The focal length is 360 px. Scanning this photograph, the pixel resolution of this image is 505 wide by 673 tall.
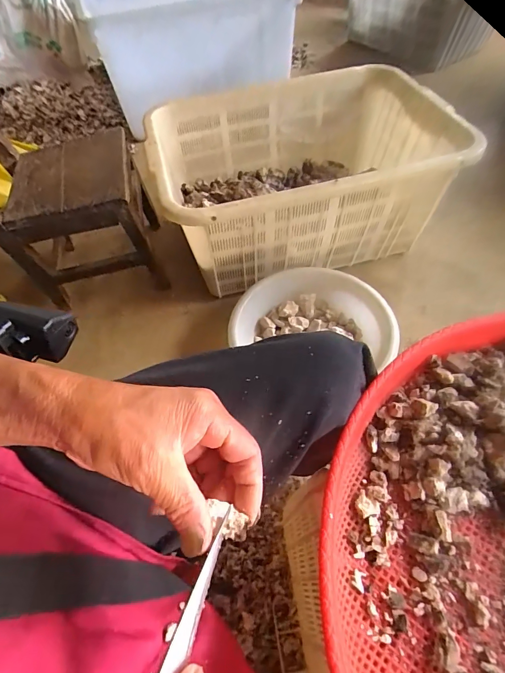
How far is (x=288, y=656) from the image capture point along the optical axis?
490mm

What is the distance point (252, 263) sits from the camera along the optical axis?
2.506 ft

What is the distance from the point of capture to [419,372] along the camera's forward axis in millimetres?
389

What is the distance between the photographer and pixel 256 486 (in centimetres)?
21.3

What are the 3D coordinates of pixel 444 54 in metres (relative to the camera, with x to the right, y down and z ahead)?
(0.932, -1.372, 1.729)

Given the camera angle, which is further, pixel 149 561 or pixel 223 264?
pixel 223 264

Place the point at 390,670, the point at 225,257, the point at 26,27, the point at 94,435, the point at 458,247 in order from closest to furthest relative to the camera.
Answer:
the point at 94,435 < the point at 390,670 < the point at 225,257 < the point at 458,247 < the point at 26,27

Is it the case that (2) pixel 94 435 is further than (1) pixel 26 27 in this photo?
No

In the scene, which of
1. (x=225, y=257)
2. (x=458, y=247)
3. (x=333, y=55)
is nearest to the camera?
(x=225, y=257)

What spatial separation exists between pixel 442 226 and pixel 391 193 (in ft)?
1.261

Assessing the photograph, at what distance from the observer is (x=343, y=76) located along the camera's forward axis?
87.7 cm

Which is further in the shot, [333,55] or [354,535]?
[333,55]

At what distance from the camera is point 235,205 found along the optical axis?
0.606 metres

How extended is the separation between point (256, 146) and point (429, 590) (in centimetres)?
96.3

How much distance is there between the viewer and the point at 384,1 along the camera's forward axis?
1.463 m

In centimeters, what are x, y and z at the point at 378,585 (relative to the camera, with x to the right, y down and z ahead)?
(10.7, 21.3, 30.4)

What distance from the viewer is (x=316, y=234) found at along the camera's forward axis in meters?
0.728

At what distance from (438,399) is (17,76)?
1.765m

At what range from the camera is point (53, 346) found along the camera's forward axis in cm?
24.0

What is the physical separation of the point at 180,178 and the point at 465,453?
34.62 inches

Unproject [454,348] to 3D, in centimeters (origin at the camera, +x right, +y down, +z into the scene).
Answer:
(22.4, 1.4, 39.5)

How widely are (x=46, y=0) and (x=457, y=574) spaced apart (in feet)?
6.220

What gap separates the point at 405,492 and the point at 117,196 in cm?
65.6
